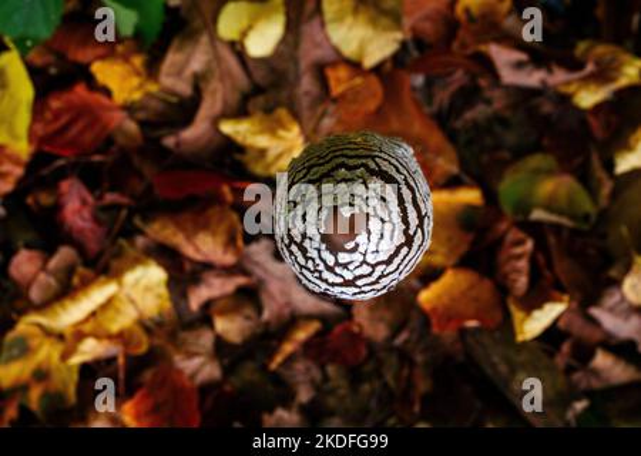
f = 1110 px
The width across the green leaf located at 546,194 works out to 1.2 inches.
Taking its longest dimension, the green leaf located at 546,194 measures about 1.9 inches.
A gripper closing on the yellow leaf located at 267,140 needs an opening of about 1.3 inches.
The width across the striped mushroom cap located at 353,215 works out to 2.2 inches.
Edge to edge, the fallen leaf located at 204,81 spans 1.7 inches.
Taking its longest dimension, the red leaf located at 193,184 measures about 1.8 inches.
